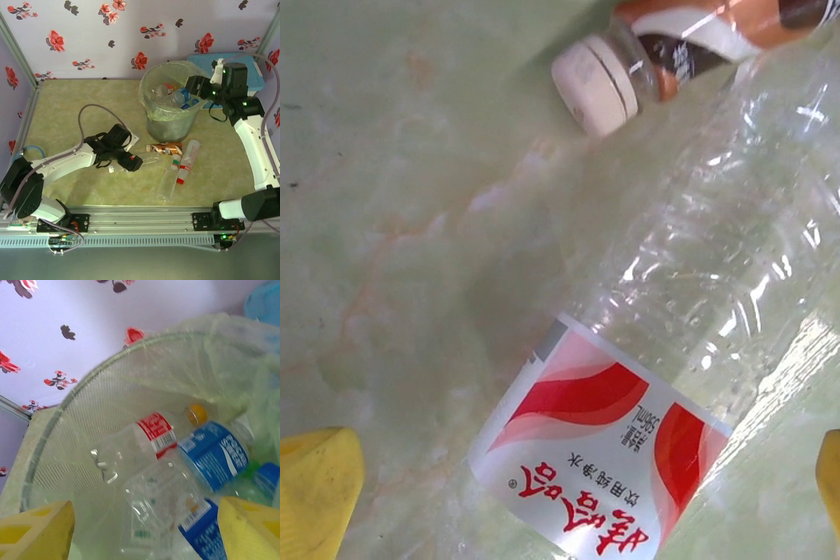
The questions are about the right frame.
the brown-orange bottle located at (701, 35) sideways distance from gripper	right by 3.6 centimeters
the brown-orange bottle located at (701, 35) along-axis offset from the gripper tips	10.3 centimeters
